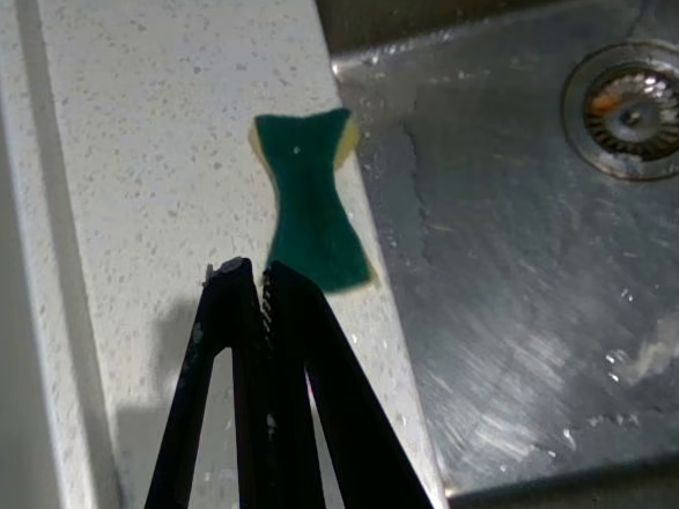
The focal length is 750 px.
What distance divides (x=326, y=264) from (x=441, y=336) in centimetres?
26.4

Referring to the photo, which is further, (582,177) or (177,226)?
(582,177)

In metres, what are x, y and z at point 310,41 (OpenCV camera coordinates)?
(-0.018, -0.115, 0.418)

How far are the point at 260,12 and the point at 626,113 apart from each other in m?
0.38

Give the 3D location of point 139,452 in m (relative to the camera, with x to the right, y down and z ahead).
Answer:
(-0.097, 0.096, 0.345)

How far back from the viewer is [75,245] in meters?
0.36

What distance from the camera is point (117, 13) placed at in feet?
1.34

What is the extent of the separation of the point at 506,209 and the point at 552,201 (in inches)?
1.46

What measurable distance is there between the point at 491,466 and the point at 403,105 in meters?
0.31

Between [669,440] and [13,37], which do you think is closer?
[13,37]

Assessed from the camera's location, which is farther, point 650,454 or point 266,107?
point 650,454

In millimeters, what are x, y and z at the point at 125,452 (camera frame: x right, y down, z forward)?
(-104, 96, 344)

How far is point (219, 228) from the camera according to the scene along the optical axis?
38.2cm

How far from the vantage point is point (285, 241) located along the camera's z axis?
14.80 inches

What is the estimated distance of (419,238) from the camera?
2.106ft

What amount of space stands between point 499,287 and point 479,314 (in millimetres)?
27

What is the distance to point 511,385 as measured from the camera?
2.004 feet

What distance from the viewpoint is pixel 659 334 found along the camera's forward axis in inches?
24.62

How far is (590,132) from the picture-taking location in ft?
2.21

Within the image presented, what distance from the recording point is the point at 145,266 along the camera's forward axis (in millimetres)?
371

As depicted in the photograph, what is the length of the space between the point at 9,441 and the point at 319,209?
0.19 metres
